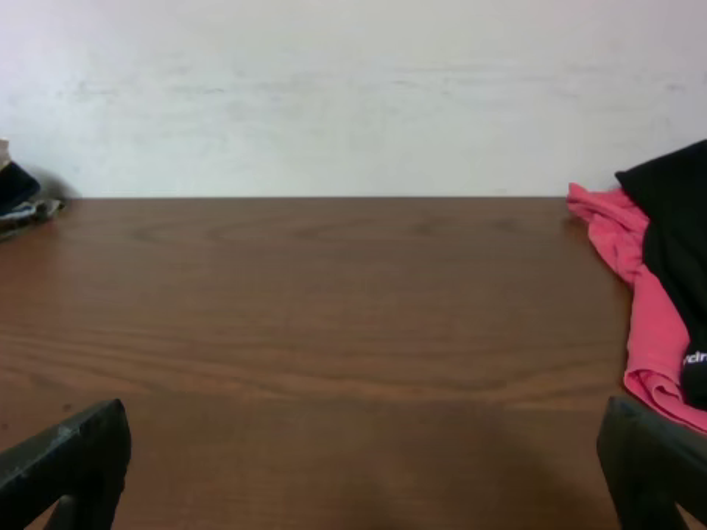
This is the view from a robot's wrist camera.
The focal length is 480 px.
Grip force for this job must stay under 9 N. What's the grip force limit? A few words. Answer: Under 9 N
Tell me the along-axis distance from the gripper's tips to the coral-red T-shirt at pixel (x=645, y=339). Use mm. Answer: 218mm in the pointing direction.
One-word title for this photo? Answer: Tabletop
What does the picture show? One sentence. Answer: A brown wood-grain surface against a pale wall, with pink and black fabric on the right, a dark bundle at the left edge and black gripper fingers at the bottom corners.
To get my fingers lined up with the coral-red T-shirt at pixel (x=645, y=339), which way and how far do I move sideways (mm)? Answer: Close to 204mm to the right.
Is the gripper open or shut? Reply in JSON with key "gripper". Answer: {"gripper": "open"}
